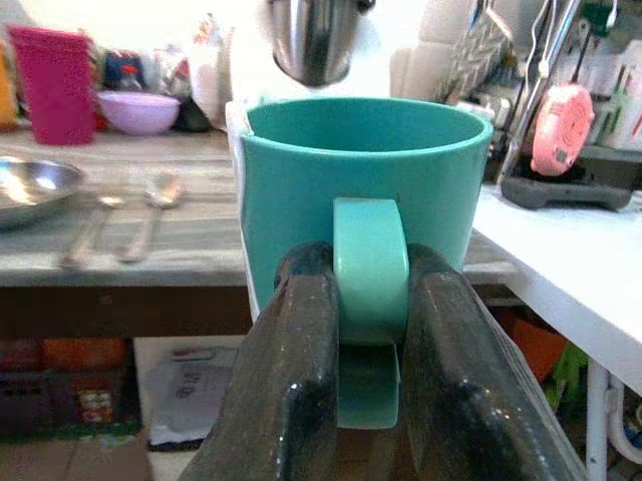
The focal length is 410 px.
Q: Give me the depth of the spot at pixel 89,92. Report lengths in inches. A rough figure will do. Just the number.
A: 25
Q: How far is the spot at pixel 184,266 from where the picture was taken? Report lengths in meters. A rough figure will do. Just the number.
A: 0.34
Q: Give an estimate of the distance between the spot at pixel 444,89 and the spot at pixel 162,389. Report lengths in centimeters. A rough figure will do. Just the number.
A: 89
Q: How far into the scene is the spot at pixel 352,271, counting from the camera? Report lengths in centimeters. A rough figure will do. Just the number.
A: 8
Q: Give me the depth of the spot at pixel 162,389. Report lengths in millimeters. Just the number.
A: 812
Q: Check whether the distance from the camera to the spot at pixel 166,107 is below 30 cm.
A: no
